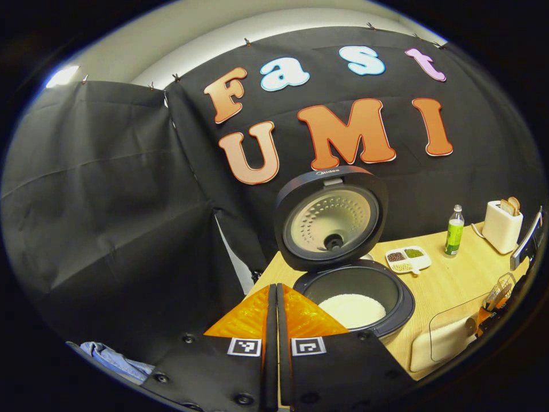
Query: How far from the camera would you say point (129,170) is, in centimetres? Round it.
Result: 62cm
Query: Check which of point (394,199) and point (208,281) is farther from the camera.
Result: point (208,281)
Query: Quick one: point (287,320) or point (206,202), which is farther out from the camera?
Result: point (206,202)
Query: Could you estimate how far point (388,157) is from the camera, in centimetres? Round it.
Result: 61cm
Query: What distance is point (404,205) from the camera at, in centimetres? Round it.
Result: 63cm
